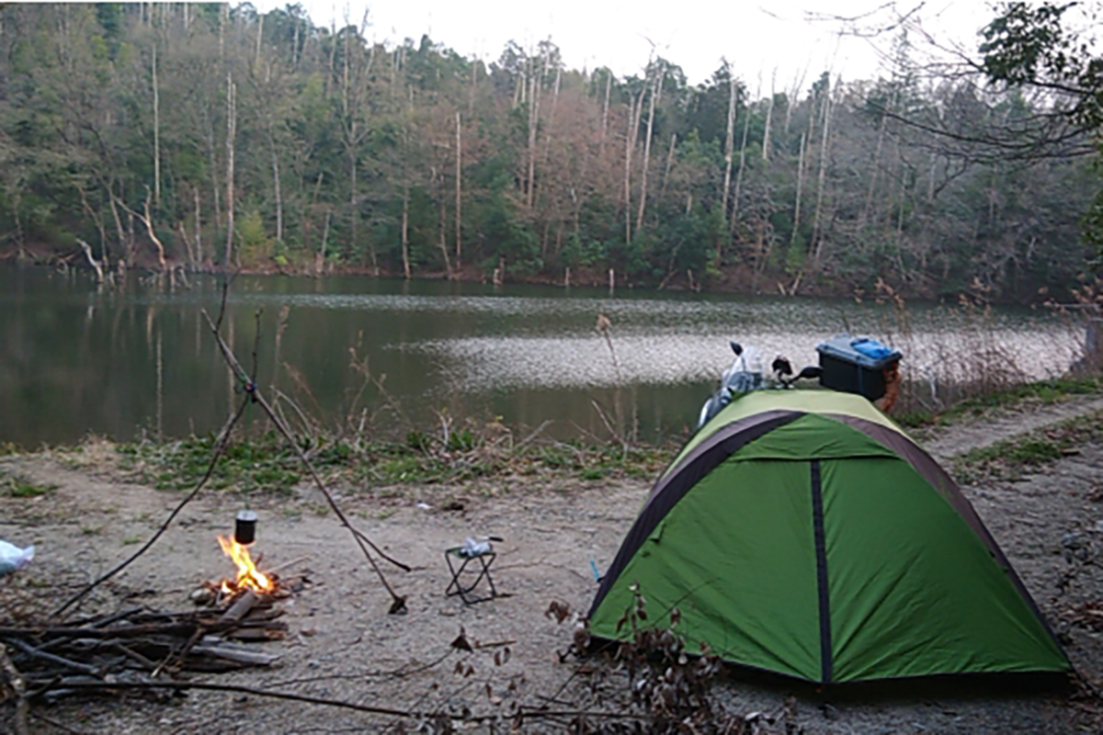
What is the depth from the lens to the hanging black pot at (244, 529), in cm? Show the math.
Edges: (247, 509), (243, 545)
True size across the line of sight ≈ 15.1 cm
Size in the image = √((247 - 243)² + (545 - 509)²) = 36 px
Focal length ≈ 890 px
Distance = focal length · true size / size in the image = 890 · 15.1 / 36 = 373.3 cm
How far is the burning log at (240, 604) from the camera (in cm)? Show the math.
Edges: (222, 621), (253, 591)
True size across the line of sight ≈ 17.0 cm
Size in the image = √((253 - 222)² + (621 - 591)²) = 43 px
Distance = focal length · true size / size in the image = 890 · 17.0 / 43 = 351.9 cm
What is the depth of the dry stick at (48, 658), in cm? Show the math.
Edges: (5, 640), (100, 674)
True size across the line of sight ≈ 32.7 cm
Size in the image = √((100 - 5)² + (674 - 640)²) = 101 px
Distance = focal length · true size / size in the image = 890 · 32.7 / 101 = 288.1 cm
